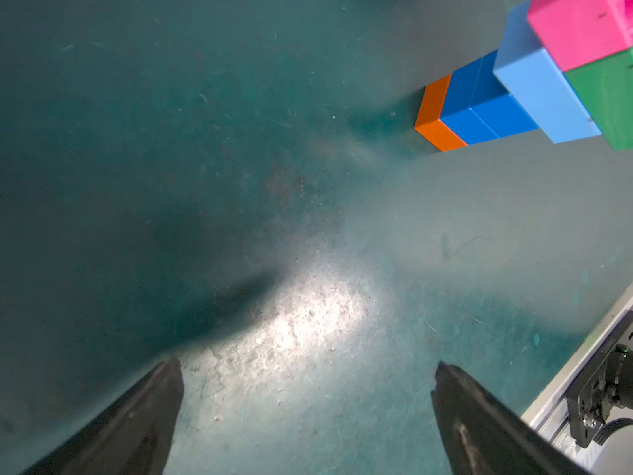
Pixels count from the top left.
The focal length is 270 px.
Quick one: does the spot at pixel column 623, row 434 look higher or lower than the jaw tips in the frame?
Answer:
The spot at pixel column 623, row 434 is lower in the frame.
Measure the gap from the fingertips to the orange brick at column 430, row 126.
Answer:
Around 5.9 in to the orange brick at column 430, row 126.
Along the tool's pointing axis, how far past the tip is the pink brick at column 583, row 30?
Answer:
Roughly 1.6 in ahead of the tips.
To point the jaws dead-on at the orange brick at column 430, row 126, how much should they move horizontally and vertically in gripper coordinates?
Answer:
The alignment correction needed for the orange brick at column 430, row 126 in the gripper frame is 2.9 in to the right and 2.7 in up.
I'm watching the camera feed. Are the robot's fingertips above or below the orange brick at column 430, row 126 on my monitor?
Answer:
In the camera image, the robot's fingertips are below the orange brick at column 430, row 126.
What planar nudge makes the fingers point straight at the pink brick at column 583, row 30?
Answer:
Shift 3.4 in to the right and 4.1 in up.
